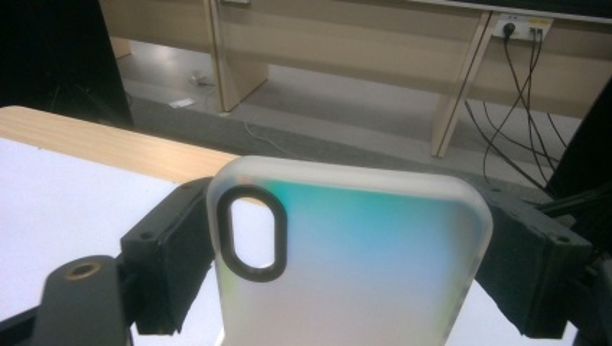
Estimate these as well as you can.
camera range to the phone case @ [347, 260]: 3.2 inches
depth reading for the surface at [521, 296]: 3.0 inches
sensor-to-surface at [261, 222] distance: 12.7 inches
Distance (the surface at [474, 94], the phone case @ [347, 260]): 59.1 inches
sensor-to-surface at [334, 270] distance: 3.3 inches
depth to the surface at [367, 227]: 3.0 inches
